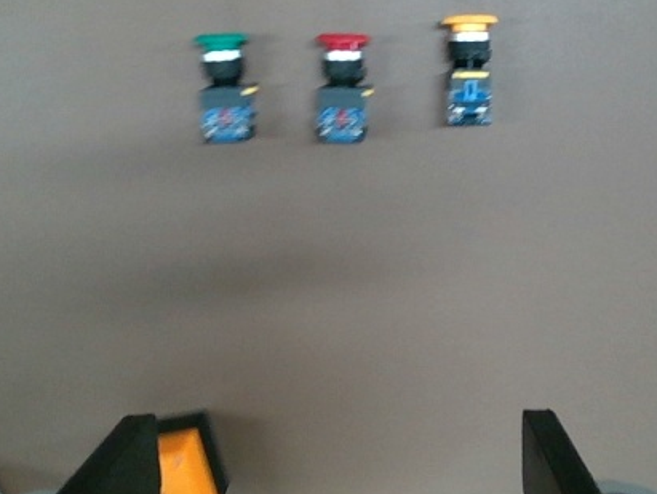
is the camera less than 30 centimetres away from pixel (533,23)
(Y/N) N.
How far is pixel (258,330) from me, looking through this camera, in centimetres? 53.0 centimetres.
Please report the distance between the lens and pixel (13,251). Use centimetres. 53.0 centimetres.
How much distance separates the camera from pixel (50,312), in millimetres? 543 millimetres.
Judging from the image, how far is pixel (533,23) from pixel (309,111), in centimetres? 18.2 centimetres.
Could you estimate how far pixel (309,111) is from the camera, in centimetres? 47.4 centimetres.
